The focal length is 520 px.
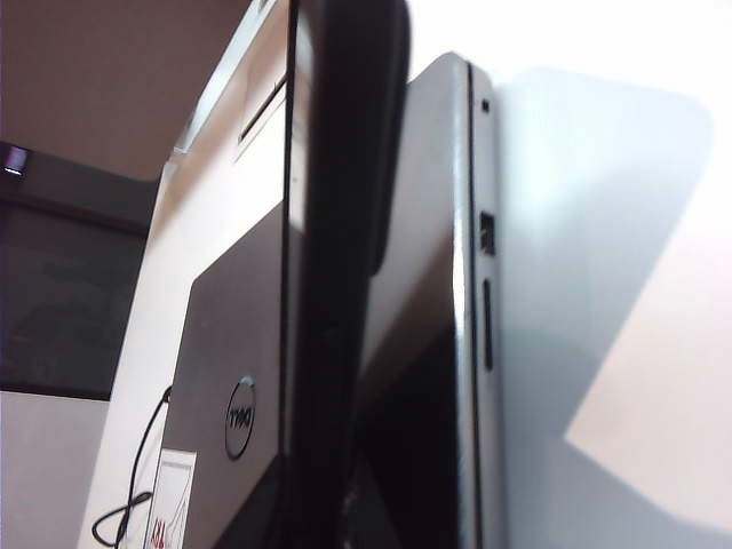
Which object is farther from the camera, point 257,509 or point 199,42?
point 199,42

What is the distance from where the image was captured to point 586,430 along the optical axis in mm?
113

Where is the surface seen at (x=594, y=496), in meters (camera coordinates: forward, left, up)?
(0.109, -0.046, -0.047)

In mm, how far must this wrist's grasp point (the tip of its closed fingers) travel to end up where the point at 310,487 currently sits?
11

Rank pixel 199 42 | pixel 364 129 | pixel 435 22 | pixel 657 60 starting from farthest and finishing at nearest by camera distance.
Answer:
pixel 199 42 > pixel 435 22 > pixel 657 60 > pixel 364 129

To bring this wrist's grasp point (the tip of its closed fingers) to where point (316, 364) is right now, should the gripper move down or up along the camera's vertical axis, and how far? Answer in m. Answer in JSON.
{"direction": "up", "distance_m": 0.023}

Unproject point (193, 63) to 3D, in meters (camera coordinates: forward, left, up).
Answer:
(0.590, 0.202, 0.236)

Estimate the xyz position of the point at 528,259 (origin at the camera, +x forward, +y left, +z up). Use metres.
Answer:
(0.137, -0.041, 0.004)

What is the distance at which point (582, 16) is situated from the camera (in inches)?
5.45

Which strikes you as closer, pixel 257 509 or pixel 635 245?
pixel 257 509

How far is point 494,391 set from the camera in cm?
12.6

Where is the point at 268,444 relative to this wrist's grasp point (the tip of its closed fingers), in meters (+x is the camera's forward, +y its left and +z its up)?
(0.063, 0.023, -0.015)

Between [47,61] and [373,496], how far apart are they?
66.6 cm

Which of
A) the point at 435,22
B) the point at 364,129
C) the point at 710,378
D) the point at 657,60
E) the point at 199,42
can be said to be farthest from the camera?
the point at 199,42

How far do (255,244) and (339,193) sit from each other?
14.6cm

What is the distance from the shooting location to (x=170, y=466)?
0.777 feet

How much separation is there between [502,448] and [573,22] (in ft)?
0.371

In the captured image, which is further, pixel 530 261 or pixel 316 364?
pixel 530 261

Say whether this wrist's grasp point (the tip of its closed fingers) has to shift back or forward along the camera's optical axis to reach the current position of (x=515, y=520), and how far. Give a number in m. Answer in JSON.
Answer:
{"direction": "forward", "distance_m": 0.027}

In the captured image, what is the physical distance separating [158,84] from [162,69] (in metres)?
0.031

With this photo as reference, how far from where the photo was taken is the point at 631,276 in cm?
11.2

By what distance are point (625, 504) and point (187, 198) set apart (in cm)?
52.0

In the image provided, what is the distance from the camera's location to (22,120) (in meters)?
0.685

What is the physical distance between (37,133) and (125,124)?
127mm

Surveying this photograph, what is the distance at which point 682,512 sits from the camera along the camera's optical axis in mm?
94

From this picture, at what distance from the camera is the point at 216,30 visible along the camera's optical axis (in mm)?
542

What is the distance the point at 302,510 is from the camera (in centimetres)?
8.5
